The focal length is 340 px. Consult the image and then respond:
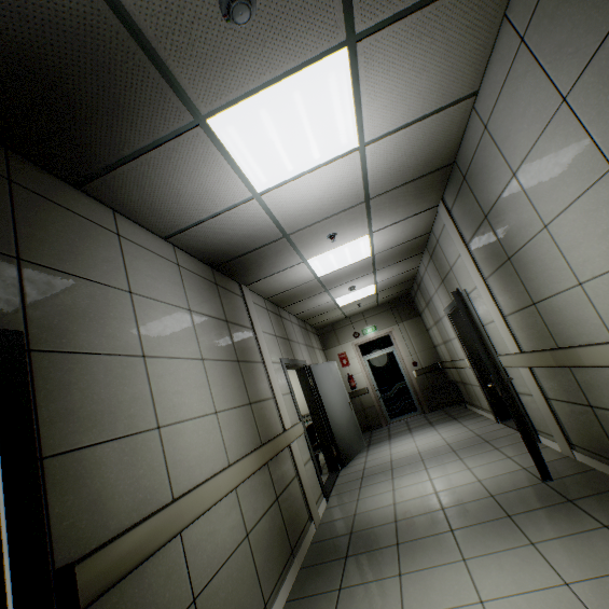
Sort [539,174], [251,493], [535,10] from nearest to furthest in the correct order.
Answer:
[535,10], [539,174], [251,493]

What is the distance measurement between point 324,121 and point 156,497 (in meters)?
2.71

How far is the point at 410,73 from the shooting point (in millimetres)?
2369

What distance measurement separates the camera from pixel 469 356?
21.3 feet

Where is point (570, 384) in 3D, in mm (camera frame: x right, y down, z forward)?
(2446, 731, 3307)

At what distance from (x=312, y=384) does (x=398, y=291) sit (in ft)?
12.9

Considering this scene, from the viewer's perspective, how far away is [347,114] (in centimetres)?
253

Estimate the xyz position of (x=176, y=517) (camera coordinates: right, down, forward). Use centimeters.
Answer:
(-75, 125, 201)

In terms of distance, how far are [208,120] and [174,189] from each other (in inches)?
26.8

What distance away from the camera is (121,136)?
203cm

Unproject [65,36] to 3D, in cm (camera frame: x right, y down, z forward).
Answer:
(-106, -119, 146)

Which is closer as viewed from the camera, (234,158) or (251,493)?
(234,158)

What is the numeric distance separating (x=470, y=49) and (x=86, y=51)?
235 centimetres

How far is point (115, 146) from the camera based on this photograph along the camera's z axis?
207 centimetres

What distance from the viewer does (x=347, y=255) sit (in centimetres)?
542

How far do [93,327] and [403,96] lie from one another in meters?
2.65

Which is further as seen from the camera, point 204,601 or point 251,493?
point 251,493

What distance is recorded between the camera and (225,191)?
2.87 metres

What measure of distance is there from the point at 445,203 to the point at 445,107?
72.3 inches

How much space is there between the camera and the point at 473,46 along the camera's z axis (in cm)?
234

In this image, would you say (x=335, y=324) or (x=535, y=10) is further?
(x=335, y=324)

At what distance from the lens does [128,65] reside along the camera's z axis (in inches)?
65.6

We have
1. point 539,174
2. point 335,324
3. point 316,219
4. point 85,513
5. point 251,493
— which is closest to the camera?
point 85,513
